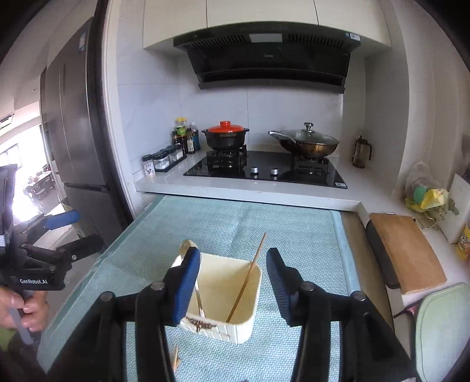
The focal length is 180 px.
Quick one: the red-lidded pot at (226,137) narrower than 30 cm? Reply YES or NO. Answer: YES
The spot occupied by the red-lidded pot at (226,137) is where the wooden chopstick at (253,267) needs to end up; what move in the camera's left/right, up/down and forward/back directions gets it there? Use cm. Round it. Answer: 7 cm to the left, 44 cm up, 55 cm forward
